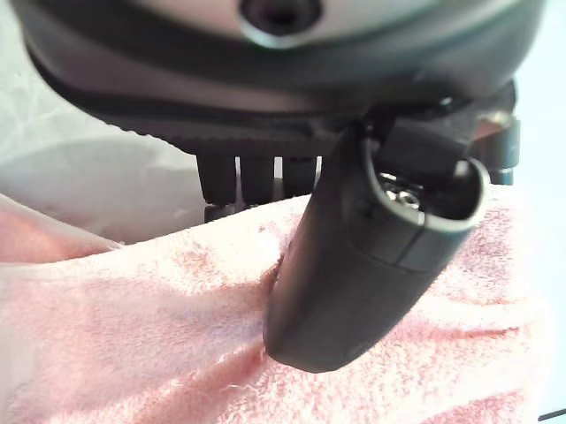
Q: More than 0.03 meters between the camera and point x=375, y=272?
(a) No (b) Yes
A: b
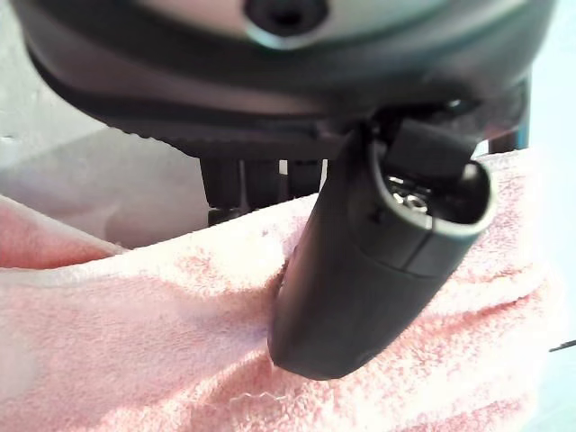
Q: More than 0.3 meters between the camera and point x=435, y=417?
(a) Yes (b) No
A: b
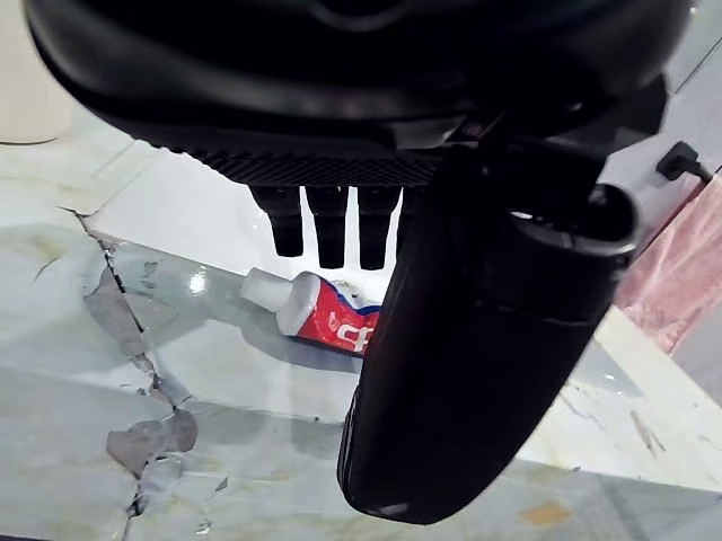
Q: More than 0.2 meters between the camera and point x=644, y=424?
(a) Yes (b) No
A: a
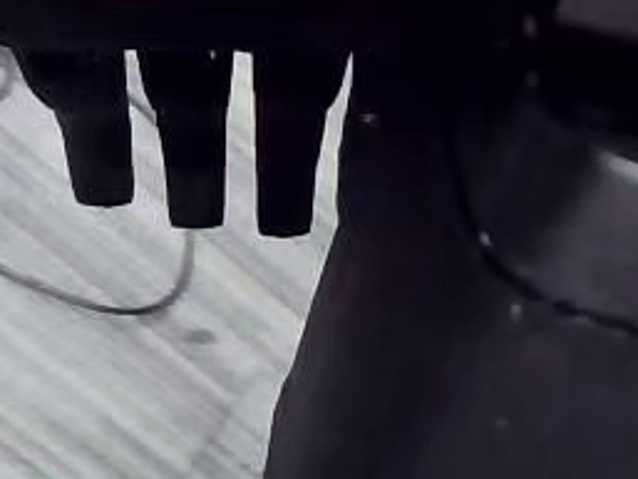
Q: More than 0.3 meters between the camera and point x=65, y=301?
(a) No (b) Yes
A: b
